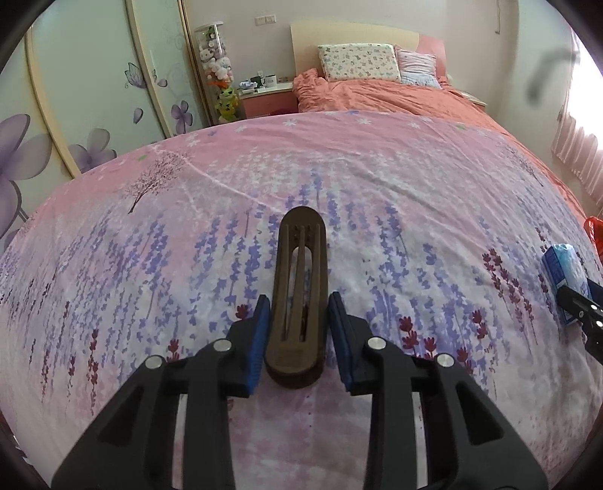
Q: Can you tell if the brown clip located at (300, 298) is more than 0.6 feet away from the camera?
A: no
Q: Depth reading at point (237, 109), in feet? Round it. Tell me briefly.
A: Depth: 6 feet.
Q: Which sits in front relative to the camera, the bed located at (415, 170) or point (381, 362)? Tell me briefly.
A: Point (381, 362) is closest.
